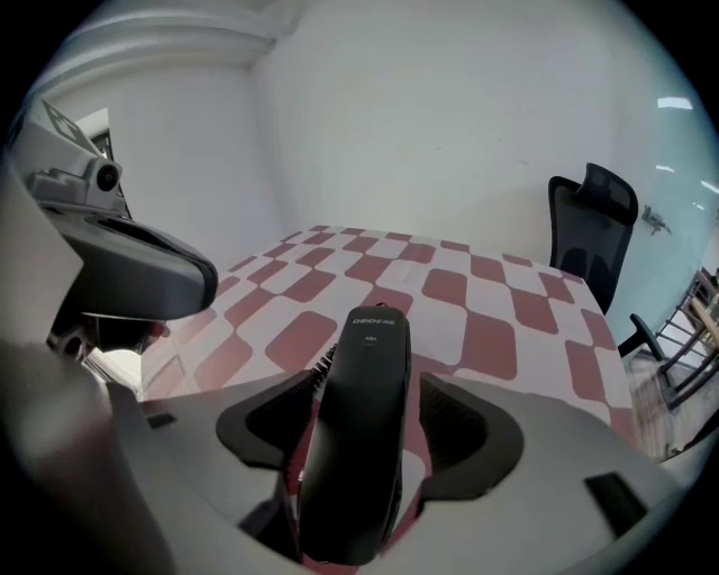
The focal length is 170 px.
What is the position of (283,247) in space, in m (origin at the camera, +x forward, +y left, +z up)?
(0.445, 0.215, 0.112)

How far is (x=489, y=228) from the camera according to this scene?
28.02 inches

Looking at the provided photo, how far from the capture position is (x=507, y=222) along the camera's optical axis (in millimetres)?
650

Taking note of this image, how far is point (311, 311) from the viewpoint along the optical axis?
234 mm

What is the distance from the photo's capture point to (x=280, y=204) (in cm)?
130.0

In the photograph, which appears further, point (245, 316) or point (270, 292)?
point (270, 292)

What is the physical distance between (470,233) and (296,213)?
1249 mm

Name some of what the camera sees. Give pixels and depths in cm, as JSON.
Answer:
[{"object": "handset", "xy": [361, 403], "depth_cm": 9.6}]

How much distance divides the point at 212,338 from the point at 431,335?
1.008 ft

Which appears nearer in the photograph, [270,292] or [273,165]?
[270,292]

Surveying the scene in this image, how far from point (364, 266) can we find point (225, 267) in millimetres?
1267

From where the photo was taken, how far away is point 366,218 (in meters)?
1.022

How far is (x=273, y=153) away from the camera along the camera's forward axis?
101.3 cm

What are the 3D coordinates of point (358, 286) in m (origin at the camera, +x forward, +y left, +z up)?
(0.267, 0.002, 0.001)

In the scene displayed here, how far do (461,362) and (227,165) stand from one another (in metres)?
1.562

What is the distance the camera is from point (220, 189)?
880mm

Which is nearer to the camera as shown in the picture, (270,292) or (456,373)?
(456,373)

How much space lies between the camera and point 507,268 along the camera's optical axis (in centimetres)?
26.6
